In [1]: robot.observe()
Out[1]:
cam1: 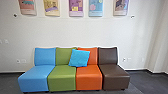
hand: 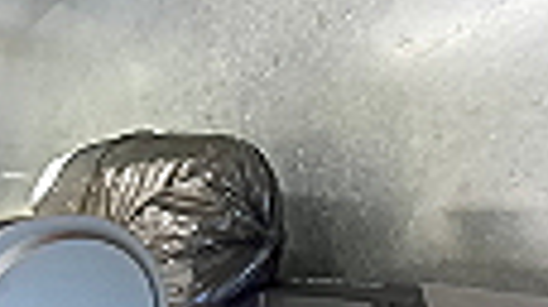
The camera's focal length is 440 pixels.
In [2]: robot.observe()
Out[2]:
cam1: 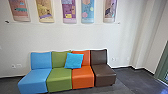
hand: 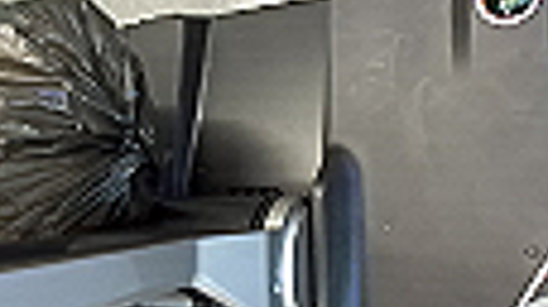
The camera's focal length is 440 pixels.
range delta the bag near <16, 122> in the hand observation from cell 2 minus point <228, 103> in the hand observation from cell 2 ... -21.8 centimeters.
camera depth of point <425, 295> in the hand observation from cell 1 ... 44.3 centimeters.
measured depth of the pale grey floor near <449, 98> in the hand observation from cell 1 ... 62.5 centimeters.
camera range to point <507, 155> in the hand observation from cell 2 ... 35.5 centimeters.
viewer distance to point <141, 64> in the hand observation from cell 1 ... 119.3 centimeters.
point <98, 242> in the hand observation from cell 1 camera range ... 28.4 centimeters.
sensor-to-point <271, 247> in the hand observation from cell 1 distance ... 53.7 centimeters.
